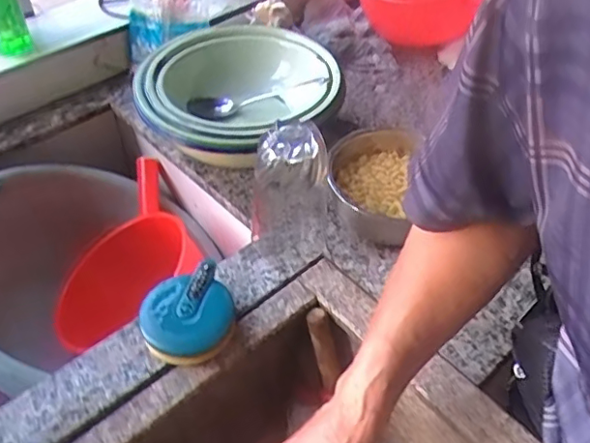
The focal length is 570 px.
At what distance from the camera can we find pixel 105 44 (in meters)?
0.821

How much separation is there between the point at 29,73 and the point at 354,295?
486 mm

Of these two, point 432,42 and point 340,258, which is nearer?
point 340,258

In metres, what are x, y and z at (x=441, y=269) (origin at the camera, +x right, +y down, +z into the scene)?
(0.108, 0.035, 0.416)

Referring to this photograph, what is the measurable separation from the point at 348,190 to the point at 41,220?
421mm

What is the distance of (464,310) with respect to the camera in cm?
42.3

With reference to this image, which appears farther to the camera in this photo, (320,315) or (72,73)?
(72,73)

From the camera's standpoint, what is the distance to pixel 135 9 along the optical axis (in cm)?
81.8

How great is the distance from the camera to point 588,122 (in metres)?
0.258

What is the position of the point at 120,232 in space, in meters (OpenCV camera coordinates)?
(-0.234, 0.015, 0.760)

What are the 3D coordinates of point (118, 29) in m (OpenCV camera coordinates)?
(-0.262, -0.285, 0.840)

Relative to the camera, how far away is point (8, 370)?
0.534 m

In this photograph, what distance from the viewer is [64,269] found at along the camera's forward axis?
0.806 meters

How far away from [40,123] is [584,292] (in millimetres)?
685

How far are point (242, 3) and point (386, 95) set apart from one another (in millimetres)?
253

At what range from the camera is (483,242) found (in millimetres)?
413

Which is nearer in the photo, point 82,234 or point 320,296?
point 320,296

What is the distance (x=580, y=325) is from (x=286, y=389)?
395 millimetres

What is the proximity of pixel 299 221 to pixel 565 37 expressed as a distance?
39.9cm

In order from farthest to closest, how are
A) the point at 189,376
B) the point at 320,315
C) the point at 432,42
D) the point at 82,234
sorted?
the point at 432,42 → the point at 82,234 → the point at 320,315 → the point at 189,376

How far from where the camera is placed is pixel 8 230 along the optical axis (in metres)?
0.719

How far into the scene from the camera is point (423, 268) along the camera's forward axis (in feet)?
1.390

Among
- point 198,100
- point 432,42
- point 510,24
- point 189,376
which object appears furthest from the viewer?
point 432,42
